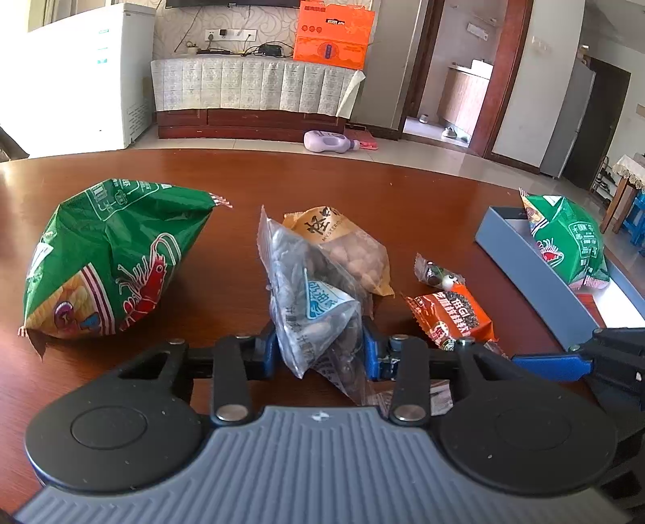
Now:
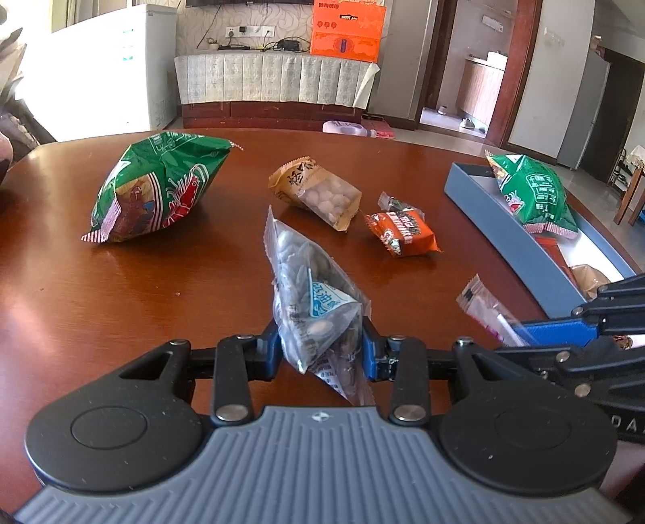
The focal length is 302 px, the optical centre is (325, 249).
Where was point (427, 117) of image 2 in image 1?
[410, 126]
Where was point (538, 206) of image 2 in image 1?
[582, 261]
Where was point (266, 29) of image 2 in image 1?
[247, 32]
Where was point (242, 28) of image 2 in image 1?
[223, 32]
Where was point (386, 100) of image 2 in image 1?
[370, 109]
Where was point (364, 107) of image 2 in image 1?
[347, 116]
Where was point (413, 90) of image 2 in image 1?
[397, 99]
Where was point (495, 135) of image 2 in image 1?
[479, 144]
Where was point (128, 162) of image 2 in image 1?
[48, 250]
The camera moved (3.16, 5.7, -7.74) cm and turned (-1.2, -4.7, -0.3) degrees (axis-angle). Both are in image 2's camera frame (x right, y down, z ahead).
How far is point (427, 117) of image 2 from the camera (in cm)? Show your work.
Match in image 1: (410, 126)
Lens distortion: too large to triangulate
Estimated depth ≈ 271.2 cm
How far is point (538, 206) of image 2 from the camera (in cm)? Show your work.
Match in image 1: (582, 261)
Lens distortion: too large to triangulate
Estimated depth ≈ 26.7 cm
